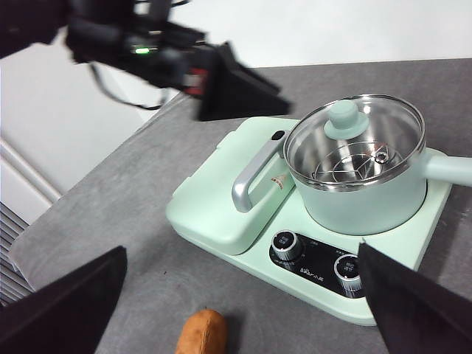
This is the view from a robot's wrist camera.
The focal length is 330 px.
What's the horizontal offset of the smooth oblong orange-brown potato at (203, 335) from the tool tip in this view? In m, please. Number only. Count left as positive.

0.045

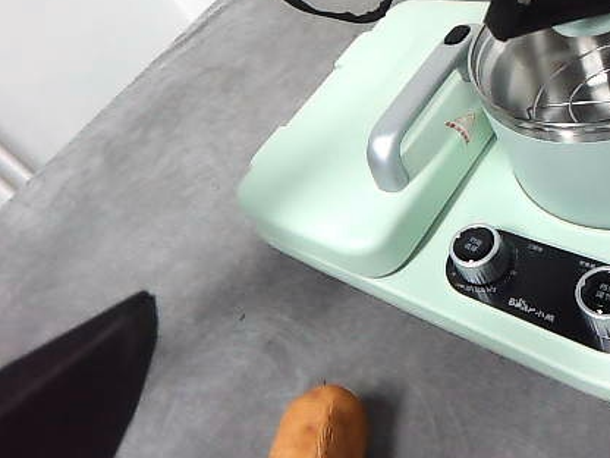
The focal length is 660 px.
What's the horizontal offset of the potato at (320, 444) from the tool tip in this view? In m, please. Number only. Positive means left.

0.039

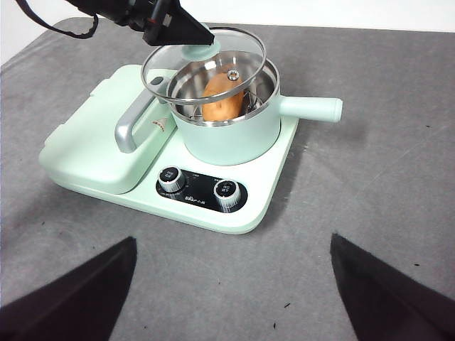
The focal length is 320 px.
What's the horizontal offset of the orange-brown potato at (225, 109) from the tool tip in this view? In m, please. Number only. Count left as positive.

0.011

